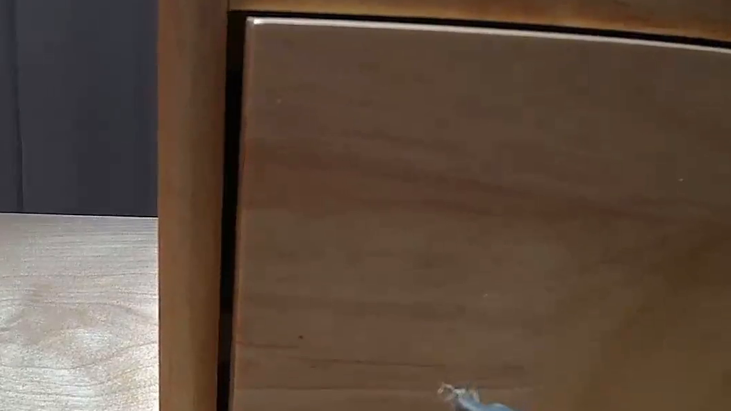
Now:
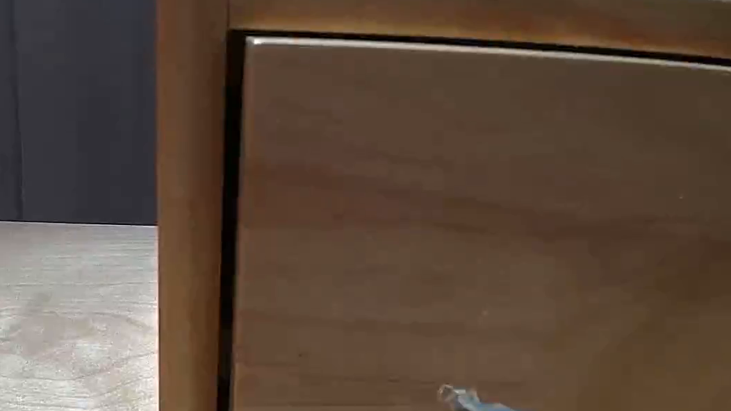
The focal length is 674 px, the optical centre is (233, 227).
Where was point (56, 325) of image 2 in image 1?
[56, 314]
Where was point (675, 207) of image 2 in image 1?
[675, 190]
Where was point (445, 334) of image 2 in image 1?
[445, 318]
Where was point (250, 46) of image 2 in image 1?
[251, 26]
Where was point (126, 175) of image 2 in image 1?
[128, 172]
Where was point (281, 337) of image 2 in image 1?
[281, 319]
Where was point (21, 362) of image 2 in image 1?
[21, 351]
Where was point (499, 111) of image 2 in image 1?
[499, 93]
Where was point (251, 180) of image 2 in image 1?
[251, 161]
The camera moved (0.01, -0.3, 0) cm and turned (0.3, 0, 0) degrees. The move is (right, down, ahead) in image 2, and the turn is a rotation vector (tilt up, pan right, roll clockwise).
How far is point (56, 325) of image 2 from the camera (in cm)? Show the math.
Same point in image 1: (56, 314)
Lens distortion: small
Corrected for the turn = (56, 314) rotated by (-0.3, 0, 0) degrees = (56, 318)
Parallax in y = 318 − 325 = -7 px, too small to triangulate
Estimated depth ≈ 35.6 cm
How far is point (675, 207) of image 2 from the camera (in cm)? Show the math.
Same point in image 1: (675, 190)
Lens distortion: too large to triangulate
Estimated depth ≈ 14.0 cm
